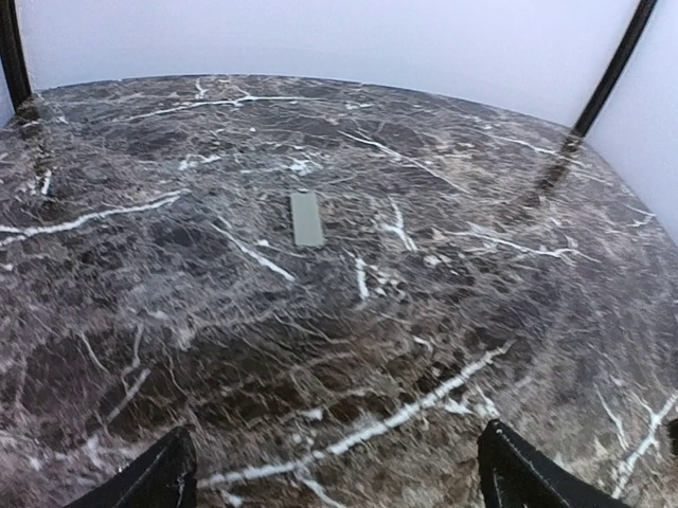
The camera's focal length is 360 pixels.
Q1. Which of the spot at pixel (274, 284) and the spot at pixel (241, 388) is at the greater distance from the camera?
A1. The spot at pixel (274, 284) is farther.

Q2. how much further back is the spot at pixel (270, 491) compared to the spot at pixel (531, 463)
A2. 10.5 centimeters more distance.

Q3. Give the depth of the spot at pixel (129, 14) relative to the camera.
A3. 39.3 centimeters from the camera.

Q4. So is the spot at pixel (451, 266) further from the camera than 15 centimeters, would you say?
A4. Yes

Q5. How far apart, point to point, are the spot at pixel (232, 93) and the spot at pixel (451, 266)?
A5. I get 35.6 centimeters.

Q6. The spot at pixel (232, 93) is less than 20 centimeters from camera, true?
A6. No

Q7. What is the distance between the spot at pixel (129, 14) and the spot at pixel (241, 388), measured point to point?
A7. approx 52.9 centimeters

